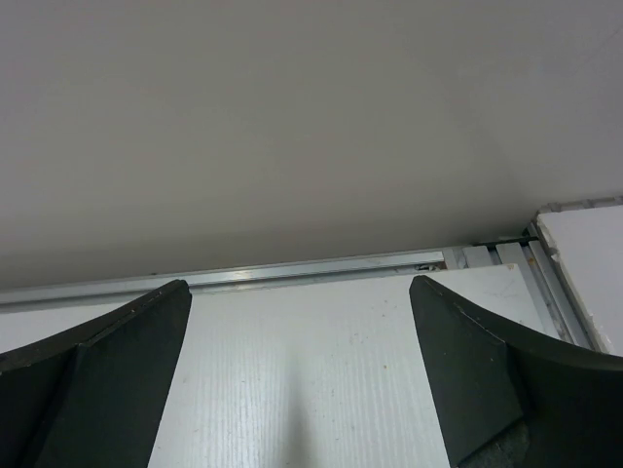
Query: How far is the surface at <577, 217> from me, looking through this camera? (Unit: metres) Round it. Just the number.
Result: 0.32
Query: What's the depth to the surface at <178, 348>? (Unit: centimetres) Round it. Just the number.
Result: 14
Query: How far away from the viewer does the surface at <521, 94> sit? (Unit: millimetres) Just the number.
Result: 245
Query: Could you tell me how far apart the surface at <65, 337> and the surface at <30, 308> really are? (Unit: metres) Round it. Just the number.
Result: 0.29
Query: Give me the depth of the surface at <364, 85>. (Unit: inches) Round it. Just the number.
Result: 9
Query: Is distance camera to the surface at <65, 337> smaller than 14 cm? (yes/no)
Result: yes
